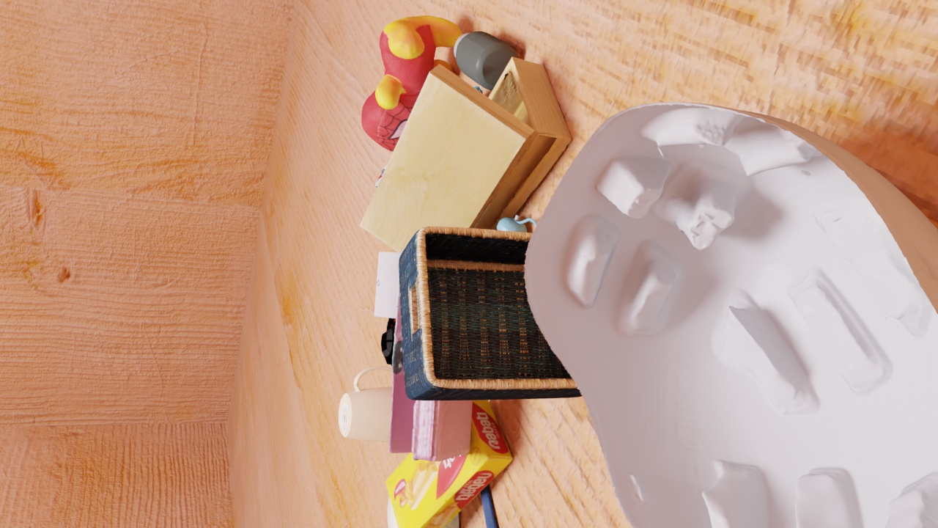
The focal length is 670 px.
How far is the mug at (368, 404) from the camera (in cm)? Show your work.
Edge pixels: (368, 367), (368, 441)
Actual span ≈ 11.0 cm
Apparent span = 441 − 367 = 74 px
Depth = focal length × actual span ÷ apparent span = 670 × 11.0 ÷ 74 = 99.6 cm
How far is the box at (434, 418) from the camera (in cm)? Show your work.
Edge pixels: (400, 296), (396, 453)
Actual span ≈ 17.8 cm
Apparent span = √((400 − 396)² + (453 − 296)²) = 157 px
Depth = focal length × actual span ÷ apparent span = 670 × 17.8 ÷ 157 = 76.0 cm
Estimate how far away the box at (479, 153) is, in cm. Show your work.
Edge pixels: (361, 226), (544, 68)
Actual span ≈ 28.5 cm
Apparent span = √((544 − 361)² + (226 − 68)²) = 242 px
Depth = focal length × actual span ÷ apparent span = 670 × 28.5 ÷ 242 = 78.9 cm
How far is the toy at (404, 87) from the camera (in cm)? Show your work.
Edge pixels: (429, 16), (386, 150)
Actual span ≈ 20.9 cm
Apparent span = √((429 − 386)² + (150 − 16)²) = 141 px
Depth = focal length × actual span ÷ apparent span = 670 × 20.9 ÷ 141 = 99.3 cm
